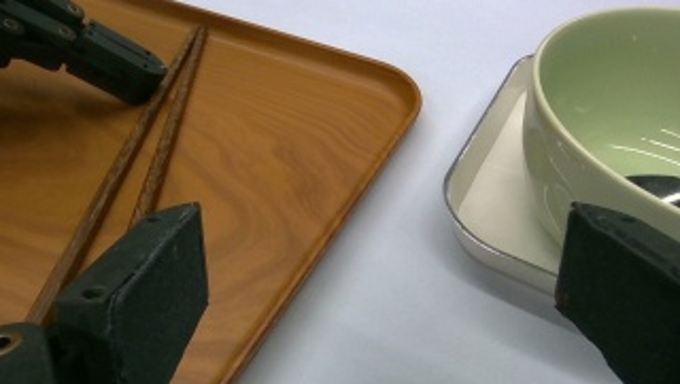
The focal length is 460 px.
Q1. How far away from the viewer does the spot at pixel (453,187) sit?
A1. About 18.7 centimeters from the camera.

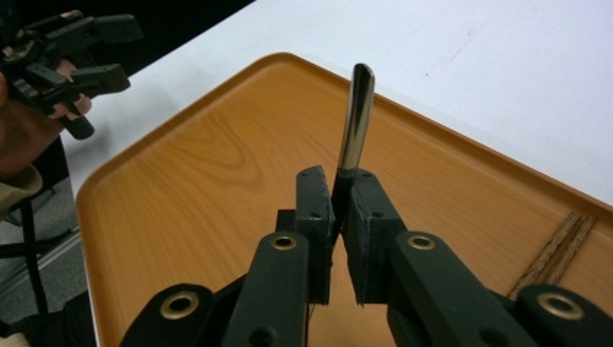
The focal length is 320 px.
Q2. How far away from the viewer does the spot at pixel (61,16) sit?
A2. About 31.8 centimeters from the camera.

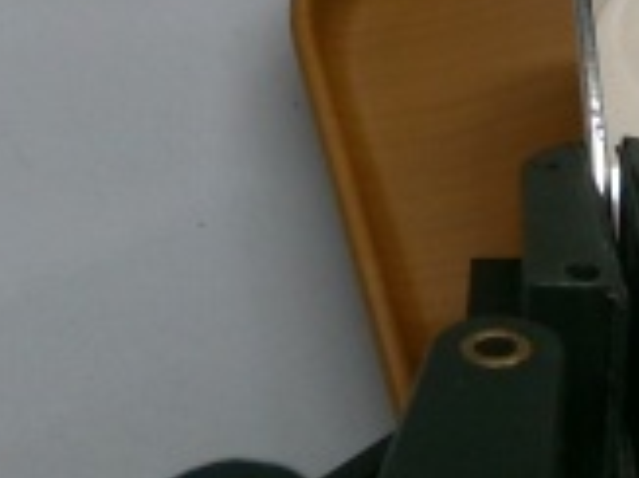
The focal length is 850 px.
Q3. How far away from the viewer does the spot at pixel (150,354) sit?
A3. About 12.5 centimeters from the camera.

